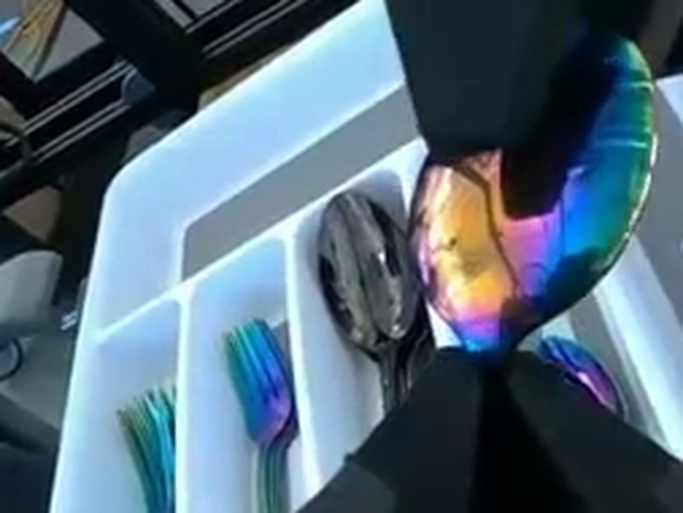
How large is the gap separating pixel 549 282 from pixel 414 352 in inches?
8.89

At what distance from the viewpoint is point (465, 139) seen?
9.3 cm

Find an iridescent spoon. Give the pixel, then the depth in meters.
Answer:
(546, 201), 0.097 meters

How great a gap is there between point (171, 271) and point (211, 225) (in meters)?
0.031

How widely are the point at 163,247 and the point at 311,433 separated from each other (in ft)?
0.638

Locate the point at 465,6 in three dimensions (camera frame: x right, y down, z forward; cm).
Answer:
(1.3, -2.5, 8.7)

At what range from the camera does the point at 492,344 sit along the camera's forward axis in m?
0.098

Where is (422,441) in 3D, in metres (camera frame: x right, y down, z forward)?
(0.007, 0.016, 0.078)

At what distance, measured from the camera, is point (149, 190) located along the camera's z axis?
45.8 centimetres

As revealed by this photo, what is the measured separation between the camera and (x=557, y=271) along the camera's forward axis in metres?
0.095

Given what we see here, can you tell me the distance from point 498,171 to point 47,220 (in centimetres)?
191.2

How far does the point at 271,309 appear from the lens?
39.0 cm

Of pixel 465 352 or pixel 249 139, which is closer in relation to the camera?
pixel 465 352

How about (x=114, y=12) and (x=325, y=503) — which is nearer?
(x=325, y=503)

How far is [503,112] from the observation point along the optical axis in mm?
89

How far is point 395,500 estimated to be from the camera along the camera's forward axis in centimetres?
6.7

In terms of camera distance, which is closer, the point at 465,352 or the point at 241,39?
the point at 465,352

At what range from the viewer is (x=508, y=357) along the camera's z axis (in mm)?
99
